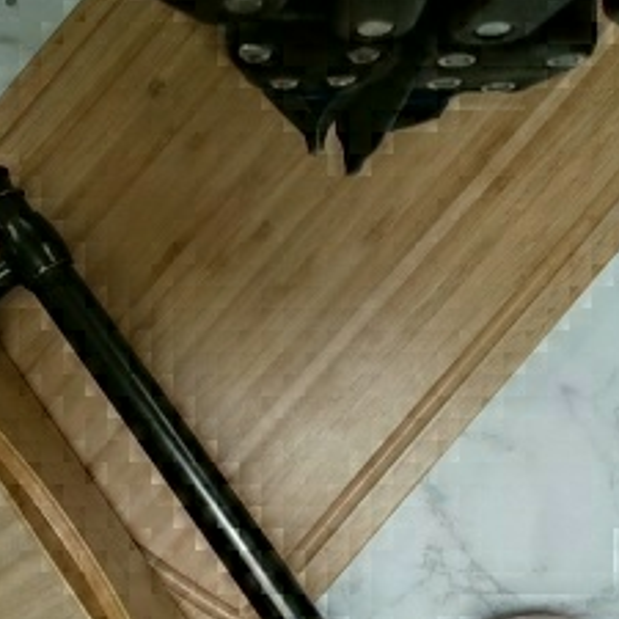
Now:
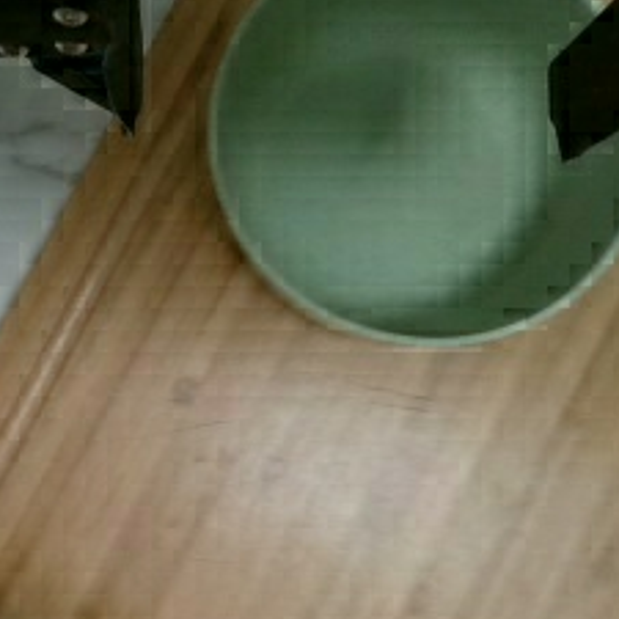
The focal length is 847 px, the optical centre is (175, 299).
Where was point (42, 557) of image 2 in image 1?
[51, 168]
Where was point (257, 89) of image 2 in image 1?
out of view
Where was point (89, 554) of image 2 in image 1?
[79, 171]
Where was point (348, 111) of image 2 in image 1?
out of view
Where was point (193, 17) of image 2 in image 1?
out of view
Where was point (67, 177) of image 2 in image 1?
out of view
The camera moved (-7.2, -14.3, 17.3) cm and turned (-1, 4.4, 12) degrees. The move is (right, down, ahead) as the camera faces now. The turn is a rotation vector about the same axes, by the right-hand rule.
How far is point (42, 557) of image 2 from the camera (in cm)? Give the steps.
Same point in image 1: (51, 168)
Lens distortion: small
Without the rotation = (51, 168) rotated by (1, -4.4, -12) degrees = (-43, 187)
Shift in y = 187 - 557 = -370 px
Pixels from centre = 187 - 299 = -112 px
Depth = (focal length * move down - pixels from centre * move ahead) / shift = (847 * (-14.3) - (-112) * 17.3) / (-370) = (-12112.1 - (-1937.6)) / (-370) = -10174.5 / (-370) = 27.5 cm
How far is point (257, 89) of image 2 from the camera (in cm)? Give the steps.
Same point in image 1: out of view, so can't triangulate
Depth ≈ 26.3 cm
